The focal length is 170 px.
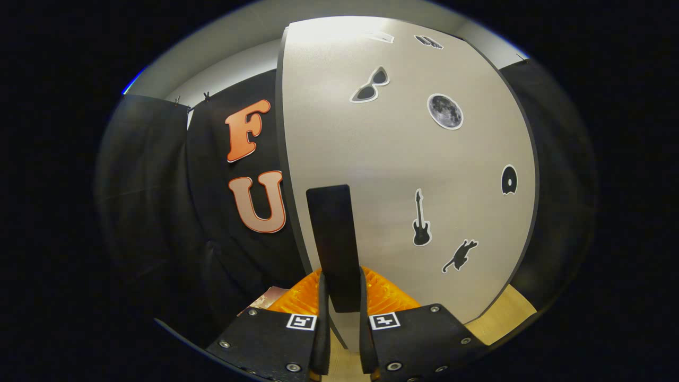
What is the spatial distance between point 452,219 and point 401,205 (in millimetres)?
63

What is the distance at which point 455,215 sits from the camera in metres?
0.158

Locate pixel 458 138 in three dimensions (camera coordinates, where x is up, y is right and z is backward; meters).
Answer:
(0.070, 0.117, -0.142)

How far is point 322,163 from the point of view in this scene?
0.158 metres

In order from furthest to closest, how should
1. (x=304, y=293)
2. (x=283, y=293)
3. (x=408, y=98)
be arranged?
(x=283, y=293)
(x=408, y=98)
(x=304, y=293)

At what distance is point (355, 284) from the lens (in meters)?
0.123

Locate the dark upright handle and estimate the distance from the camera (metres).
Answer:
[333, 239], 0.119 metres

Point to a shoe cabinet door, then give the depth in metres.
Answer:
[403,159], 0.152 metres

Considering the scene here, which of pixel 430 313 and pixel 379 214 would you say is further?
pixel 379 214

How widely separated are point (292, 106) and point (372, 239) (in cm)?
17.6

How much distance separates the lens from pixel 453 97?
0.436 feet

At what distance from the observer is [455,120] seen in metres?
0.138

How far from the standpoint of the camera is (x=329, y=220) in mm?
117

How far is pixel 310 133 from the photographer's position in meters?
0.154

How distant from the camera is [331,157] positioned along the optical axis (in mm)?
156

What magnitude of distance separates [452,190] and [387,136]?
91 mm

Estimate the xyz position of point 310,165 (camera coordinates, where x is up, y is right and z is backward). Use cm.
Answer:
(3.5, -3.2, -15.9)

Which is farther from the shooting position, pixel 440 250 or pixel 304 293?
pixel 440 250

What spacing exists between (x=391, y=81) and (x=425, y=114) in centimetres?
5.4
